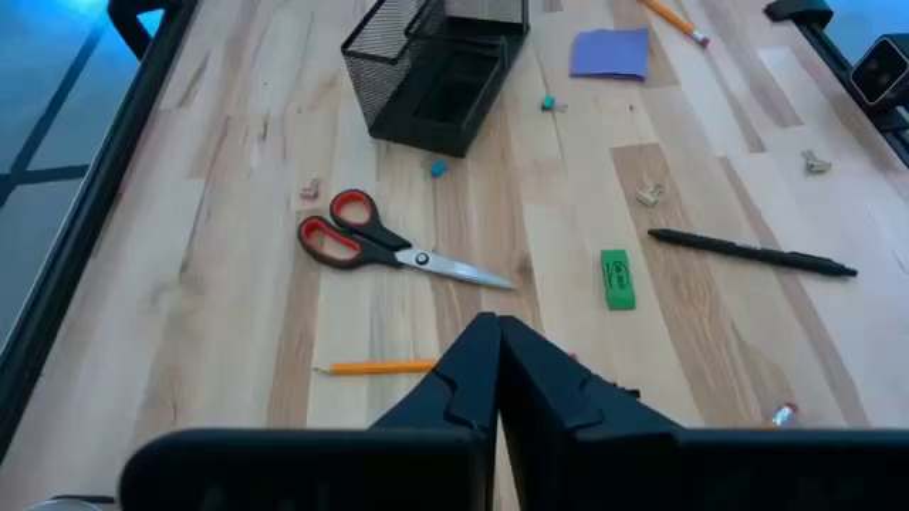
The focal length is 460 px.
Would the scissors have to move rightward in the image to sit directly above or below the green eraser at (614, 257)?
Yes.
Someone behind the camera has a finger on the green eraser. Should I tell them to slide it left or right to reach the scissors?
Left.
